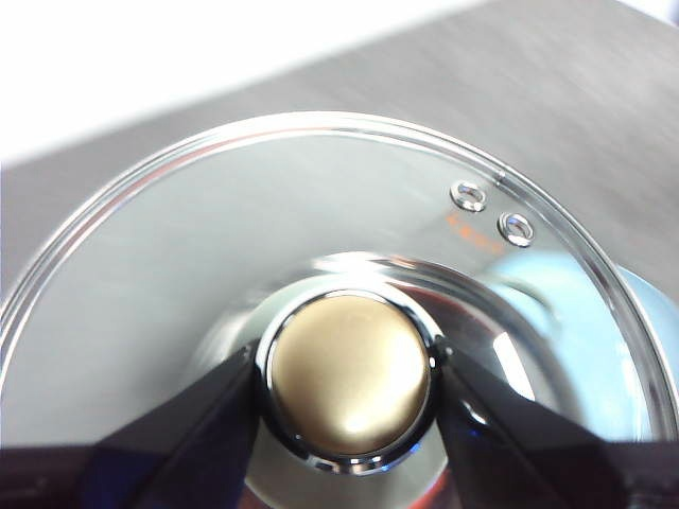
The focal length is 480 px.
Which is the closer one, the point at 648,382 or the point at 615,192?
the point at 648,382

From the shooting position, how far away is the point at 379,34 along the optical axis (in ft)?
2.786

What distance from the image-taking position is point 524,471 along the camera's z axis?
0.076 meters

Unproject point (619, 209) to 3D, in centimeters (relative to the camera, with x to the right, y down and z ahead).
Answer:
(32.8, -5.5, 58.6)

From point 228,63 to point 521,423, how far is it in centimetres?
74.3

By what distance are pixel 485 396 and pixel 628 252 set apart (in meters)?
0.535

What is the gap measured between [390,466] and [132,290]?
1.557 ft

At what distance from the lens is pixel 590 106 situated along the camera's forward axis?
0.719 meters

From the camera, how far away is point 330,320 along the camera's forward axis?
112 millimetres

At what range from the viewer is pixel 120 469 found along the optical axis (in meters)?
0.061

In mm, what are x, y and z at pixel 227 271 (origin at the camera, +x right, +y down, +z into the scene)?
(-130, 18, 524)

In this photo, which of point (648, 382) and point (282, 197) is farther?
point (282, 197)

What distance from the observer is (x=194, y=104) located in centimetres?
73.0

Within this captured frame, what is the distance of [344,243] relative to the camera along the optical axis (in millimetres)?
547

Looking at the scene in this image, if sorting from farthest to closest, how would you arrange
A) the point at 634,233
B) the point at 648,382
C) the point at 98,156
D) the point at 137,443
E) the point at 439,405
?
the point at 98,156, the point at 634,233, the point at 648,382, the point at 439,405, the point at 137,443

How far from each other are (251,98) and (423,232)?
1.208ft

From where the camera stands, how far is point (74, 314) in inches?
19.55

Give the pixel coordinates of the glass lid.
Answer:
[213, 276]
